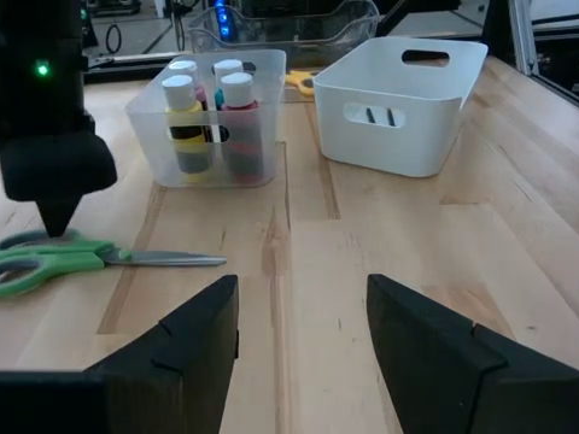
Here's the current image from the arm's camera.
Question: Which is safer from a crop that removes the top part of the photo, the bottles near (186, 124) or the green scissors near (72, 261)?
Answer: the green scissors

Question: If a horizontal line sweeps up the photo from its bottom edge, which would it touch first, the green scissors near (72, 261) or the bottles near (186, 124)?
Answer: the green scissors

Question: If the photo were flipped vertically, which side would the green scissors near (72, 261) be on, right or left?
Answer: left

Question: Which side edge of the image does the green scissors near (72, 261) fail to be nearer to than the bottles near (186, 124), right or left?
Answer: right

